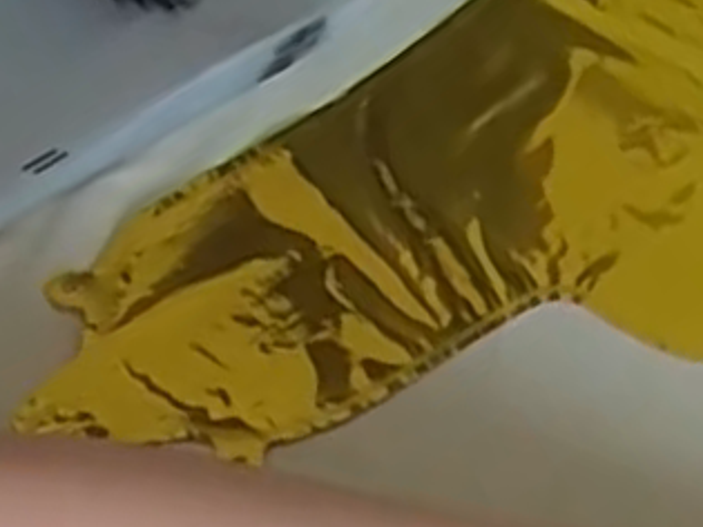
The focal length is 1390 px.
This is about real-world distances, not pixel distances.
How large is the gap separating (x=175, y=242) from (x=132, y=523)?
165mm

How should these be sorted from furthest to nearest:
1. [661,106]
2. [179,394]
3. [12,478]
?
[661,106] > [179,394] > [12,478]

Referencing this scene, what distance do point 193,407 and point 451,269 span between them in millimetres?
102

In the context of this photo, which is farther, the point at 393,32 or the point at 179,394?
the point at 393,32

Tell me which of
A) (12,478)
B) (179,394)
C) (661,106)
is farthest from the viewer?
(661,106)

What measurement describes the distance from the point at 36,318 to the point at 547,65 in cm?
21.9

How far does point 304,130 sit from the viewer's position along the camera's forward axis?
0.534m

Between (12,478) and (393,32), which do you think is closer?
(12,478)

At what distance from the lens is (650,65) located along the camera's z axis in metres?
0.547

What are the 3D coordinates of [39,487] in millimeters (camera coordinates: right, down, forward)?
(-76, 55, 351)

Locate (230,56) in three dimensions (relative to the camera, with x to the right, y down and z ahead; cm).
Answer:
(-4.7, -8.0, 54.0)

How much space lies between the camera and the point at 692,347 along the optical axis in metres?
0.457

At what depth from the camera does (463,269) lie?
1.598 feet

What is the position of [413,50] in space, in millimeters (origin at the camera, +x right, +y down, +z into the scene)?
(25, -86, 559)

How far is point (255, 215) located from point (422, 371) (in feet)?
0.294

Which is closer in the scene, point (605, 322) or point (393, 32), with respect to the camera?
point (605, 322)

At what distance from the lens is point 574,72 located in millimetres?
546

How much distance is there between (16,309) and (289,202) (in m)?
0.106

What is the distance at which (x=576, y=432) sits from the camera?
0.427m

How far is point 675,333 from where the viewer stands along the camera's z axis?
462 mm

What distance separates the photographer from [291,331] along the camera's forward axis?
470 millimetres

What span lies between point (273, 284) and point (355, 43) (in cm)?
13.2

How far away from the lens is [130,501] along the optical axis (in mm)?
350
